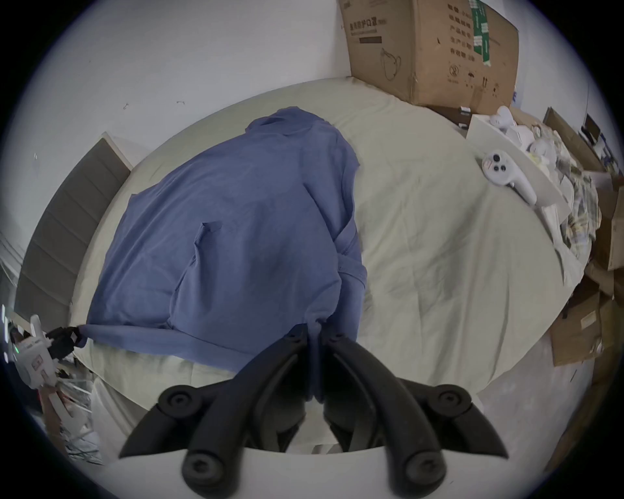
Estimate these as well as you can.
### Distance from point (x=367, y=311) to the shirt at (x=243, y=236), in cm?
Around 15.7 cm

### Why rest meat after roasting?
Resting lets the juices settle back through the meat, so it stays moist when cut.

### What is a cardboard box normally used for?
It is normally used for packing, storing or shipping things.

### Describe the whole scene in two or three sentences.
A garment is spread out on a pale, cloth-covered surface, with a black gripper holding its near edge and another gripper at its left corner. Cardboard boxes stand at the back and on the right, near a white container full of assorted items. A pale wall is behind.

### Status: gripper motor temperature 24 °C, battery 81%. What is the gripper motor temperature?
The gripper motor temperature is 24 °C.

### How far are point (x=375, y=296) and point (x=240, y=185) from each other, in cm?
Around 24.4 cm

### Between point (x=289, y=119) and point (x=367, y=311), which is at greater depth?
Point (x=289, y=119)

### Need depth of the shirt at (x=243, y=236) from the camera. I need it in cm.
Around 20.9 cm

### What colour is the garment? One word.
Blue

